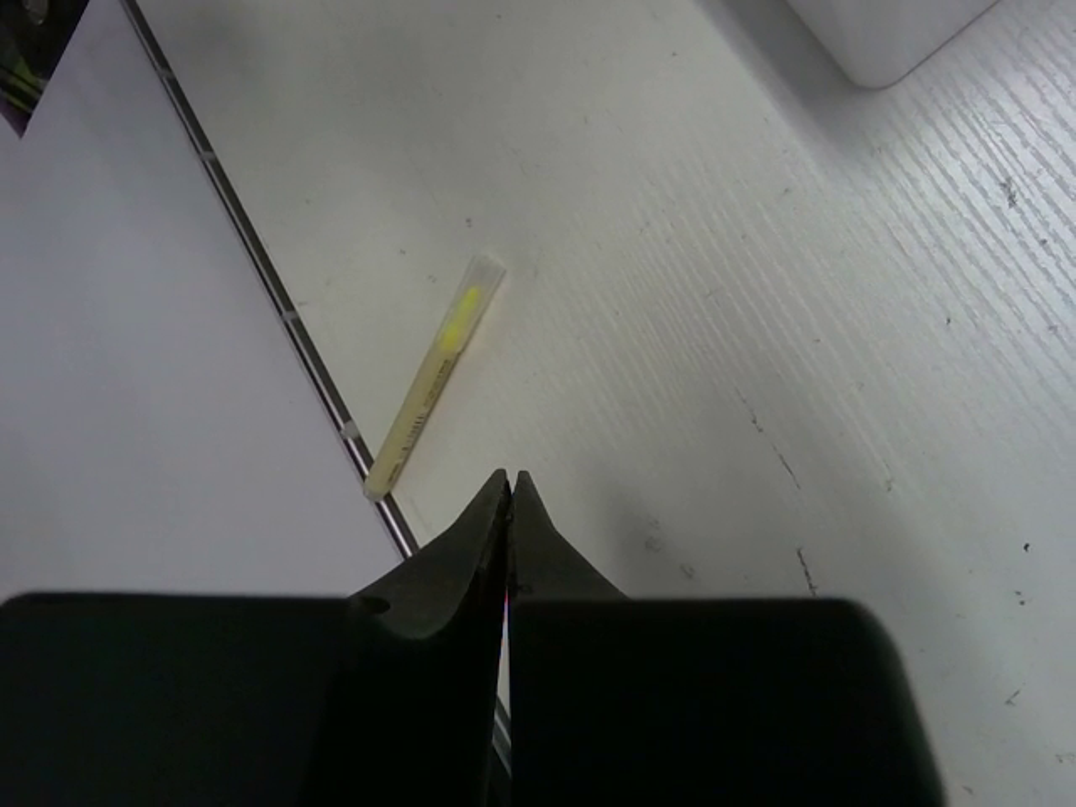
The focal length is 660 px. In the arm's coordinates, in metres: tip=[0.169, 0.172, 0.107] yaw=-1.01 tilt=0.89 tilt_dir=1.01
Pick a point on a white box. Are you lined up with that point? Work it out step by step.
White box: pixel (876, 37)
Spot straight below the gripper: (648, 434)
Offset right in the image ≈ 0.067 m
Offset up in the image ≈ 0.118 m
Image right, in the arm's axes = (cos(yaw), sin(yaw)) = (cos(-1.01), sin(-1.01)) = (0.532, -0.847)
Image up, in the arm's axes = (-sin(yaw), cos(yaw)) = (0.847, 0.532)
Move = offset right × image right + offset up × image up = 0.067 × (0.532, -0.847) + 0.118 × (0.847, 0.532) = (0.136, 0.006) m
Target = tip + move = (0.169, 0.172) + (0.136, 0.006) = (0.305, 0.178) m
Distance to move = √(0.136² + 0.006²) = 0.136 m
Lined up (within 0.02 m)? 0.136 ≥ 0.02, so no
